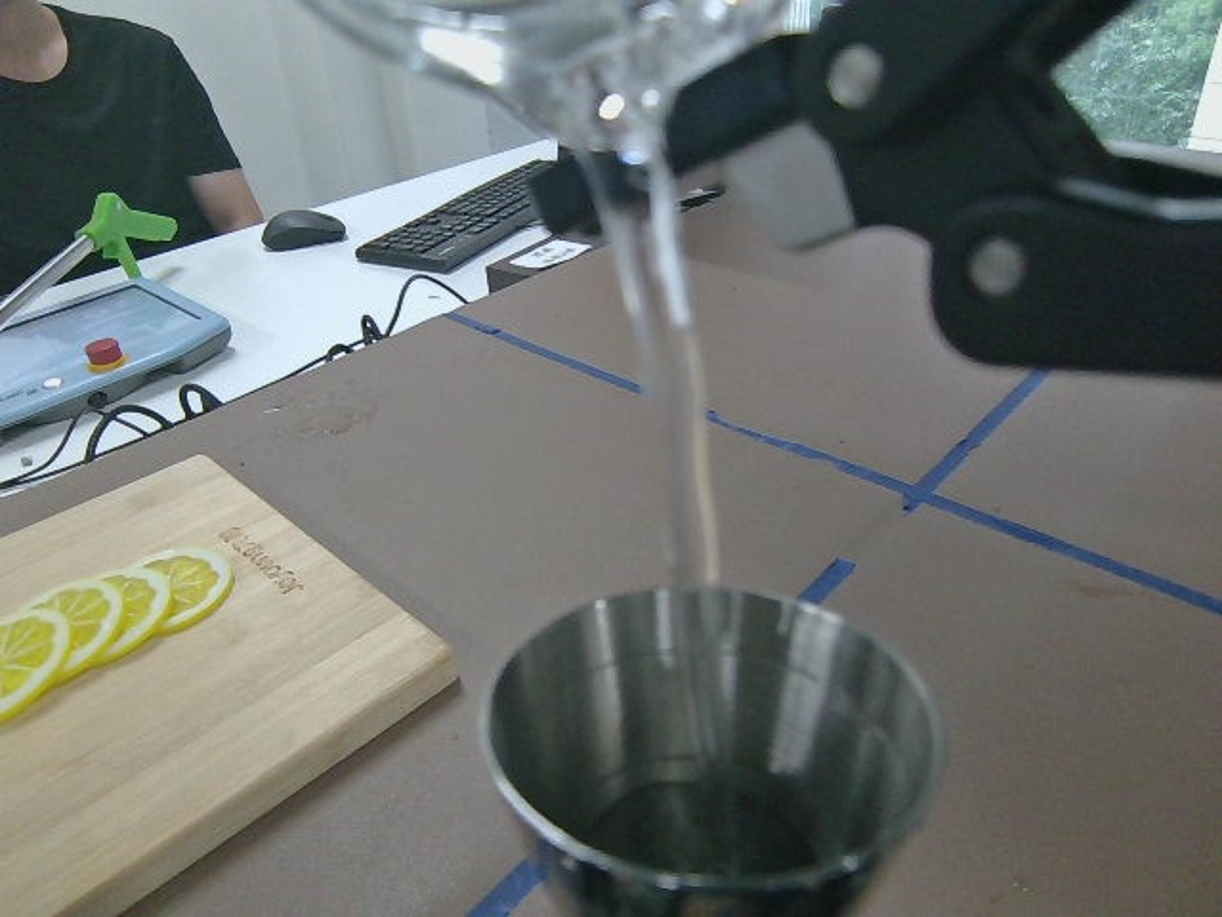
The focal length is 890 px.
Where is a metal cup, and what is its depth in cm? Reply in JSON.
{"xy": [707, 753], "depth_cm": 17.8}
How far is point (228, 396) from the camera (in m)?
0.827
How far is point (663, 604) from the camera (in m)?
0.172
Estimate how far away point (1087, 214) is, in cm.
7.6
